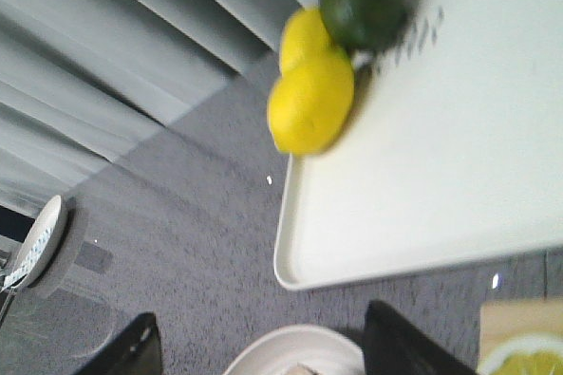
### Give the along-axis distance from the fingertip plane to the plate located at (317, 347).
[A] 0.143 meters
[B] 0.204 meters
A

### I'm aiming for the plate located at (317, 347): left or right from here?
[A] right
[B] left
A

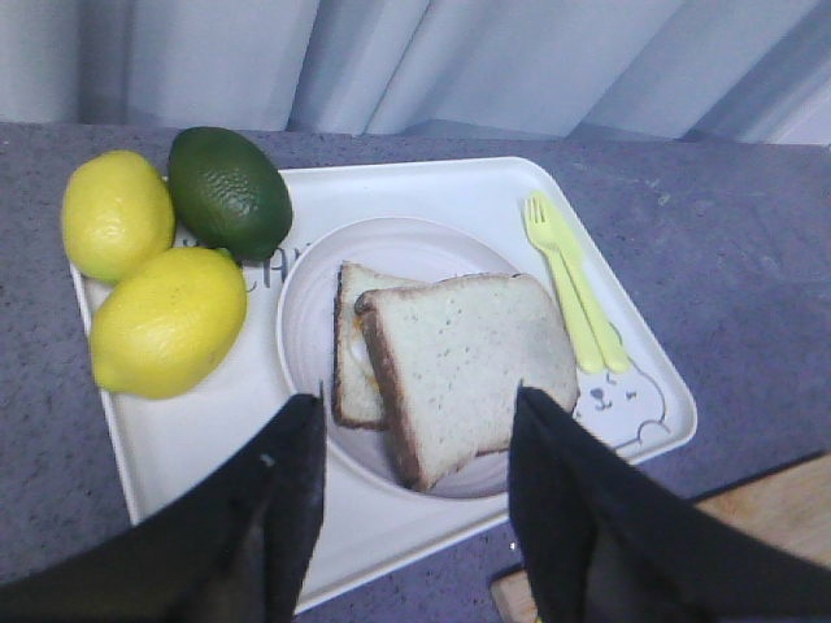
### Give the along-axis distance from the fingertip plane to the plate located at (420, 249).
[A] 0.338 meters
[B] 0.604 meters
A

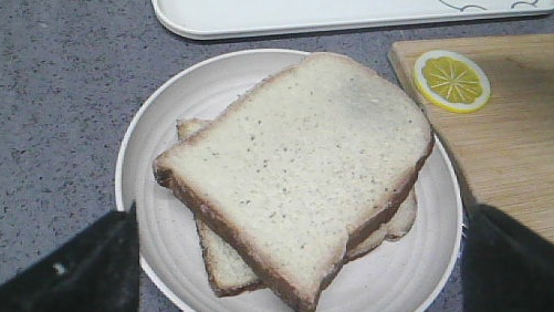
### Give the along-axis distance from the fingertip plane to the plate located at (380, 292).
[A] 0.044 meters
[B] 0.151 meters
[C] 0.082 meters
B

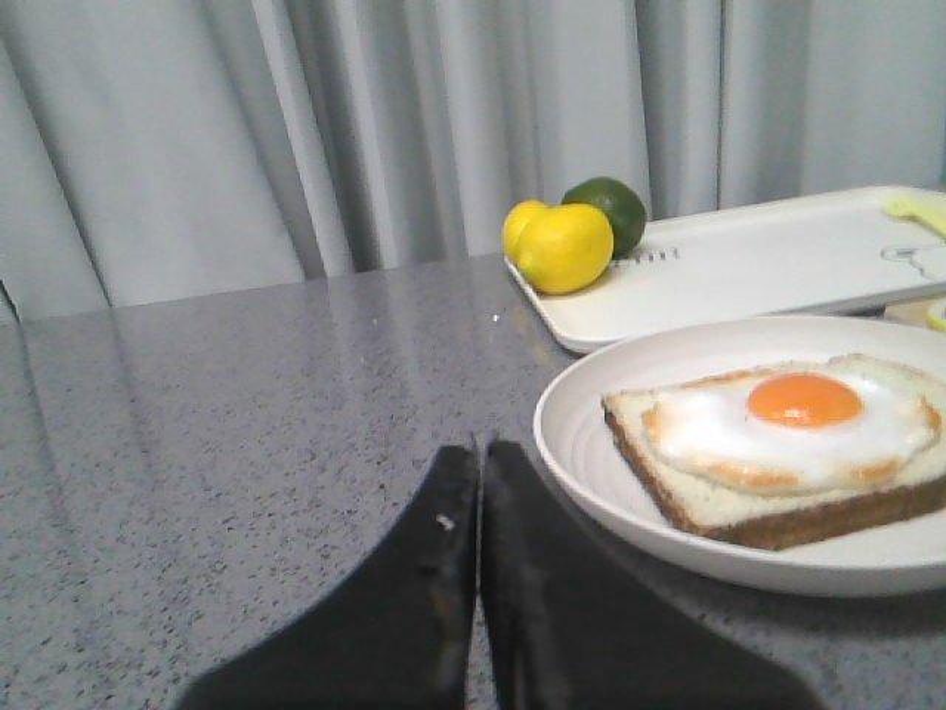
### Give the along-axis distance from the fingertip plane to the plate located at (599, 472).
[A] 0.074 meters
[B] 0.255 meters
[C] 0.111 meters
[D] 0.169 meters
D

